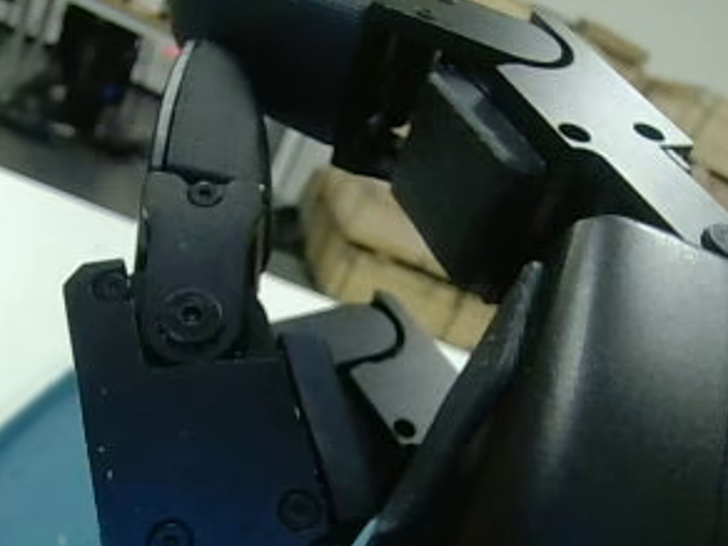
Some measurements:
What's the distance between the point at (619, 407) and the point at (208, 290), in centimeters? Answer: Roughly 4.5 cm.
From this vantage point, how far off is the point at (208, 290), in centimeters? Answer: About 8.4 cm from the camera.
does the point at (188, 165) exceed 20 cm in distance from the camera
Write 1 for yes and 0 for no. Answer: 0
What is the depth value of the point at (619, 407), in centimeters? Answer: It's roughly 6.2 cm from the lens.
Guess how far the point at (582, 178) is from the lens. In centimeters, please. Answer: That's 9.2 cm.
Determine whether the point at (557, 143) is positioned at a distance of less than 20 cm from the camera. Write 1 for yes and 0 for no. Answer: 1
